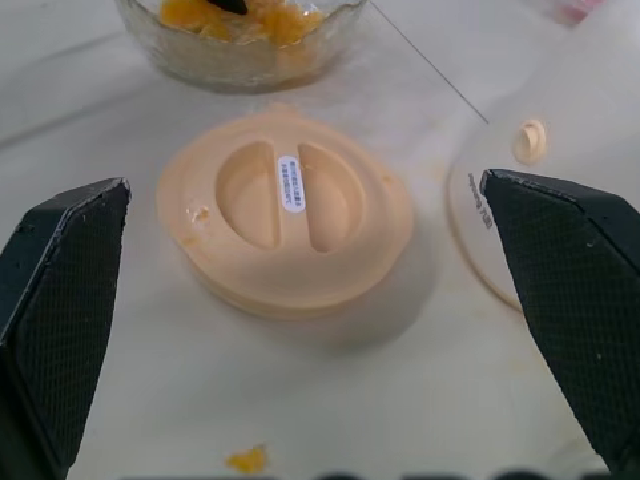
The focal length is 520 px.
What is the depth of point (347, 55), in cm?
42.4
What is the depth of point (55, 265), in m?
0.07
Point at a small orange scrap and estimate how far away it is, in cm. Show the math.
Location: (249, 462)
Edges: (231, 469), (267, 456)
Apparent size = sqrt((267 - 231)^2 + (469 - 456)^2) = 38 px
Real size: about 1.6 cm
Distance from the camera = focal length * real size / apparent size = 520 * 1.6 / 38 = 21.9 cm
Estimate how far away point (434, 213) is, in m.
0.32
